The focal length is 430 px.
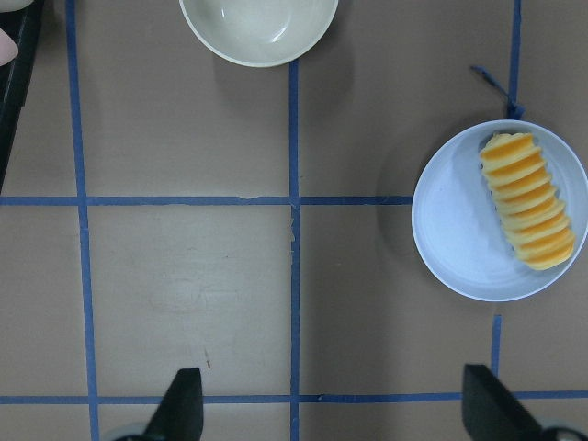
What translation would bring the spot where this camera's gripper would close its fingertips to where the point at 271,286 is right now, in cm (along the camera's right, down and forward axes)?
(-4.2, 1.8, 34.0)

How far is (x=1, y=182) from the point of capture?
18.88 inches

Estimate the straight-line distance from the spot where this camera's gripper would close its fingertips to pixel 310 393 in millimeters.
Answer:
387

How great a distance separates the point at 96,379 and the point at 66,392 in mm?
41

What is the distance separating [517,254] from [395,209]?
0.471 feet

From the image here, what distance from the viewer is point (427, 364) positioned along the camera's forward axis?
1.689 feet

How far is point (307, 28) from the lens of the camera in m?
0.43

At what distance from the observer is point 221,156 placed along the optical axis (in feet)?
1.58

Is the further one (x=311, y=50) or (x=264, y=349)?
(x=264, y=349)

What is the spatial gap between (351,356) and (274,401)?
0.11 m

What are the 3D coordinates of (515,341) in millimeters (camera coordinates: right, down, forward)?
(265, 144, 514)

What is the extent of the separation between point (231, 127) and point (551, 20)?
37.4 centimetres

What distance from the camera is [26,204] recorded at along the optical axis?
0.48 meters

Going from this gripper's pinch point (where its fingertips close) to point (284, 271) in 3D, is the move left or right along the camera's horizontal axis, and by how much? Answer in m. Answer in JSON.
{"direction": "left", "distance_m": 0.027}

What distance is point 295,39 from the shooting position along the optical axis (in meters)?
0.44

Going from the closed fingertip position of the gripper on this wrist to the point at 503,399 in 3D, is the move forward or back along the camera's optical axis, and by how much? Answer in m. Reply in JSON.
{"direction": "back", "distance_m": 0.041}

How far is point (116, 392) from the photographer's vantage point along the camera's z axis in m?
0.51

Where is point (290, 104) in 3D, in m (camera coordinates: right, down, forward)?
(-0.006, -0.132, 0.476)

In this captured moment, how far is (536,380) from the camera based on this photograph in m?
0.52

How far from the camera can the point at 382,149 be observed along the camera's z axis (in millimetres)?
483

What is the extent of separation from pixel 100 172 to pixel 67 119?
67 millimetres

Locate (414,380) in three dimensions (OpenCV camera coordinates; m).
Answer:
(0.144, 0.193, 0.517)

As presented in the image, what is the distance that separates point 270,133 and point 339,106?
3.27 inches

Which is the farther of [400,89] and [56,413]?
[56,413]

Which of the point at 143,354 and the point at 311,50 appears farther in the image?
the point at 143,354
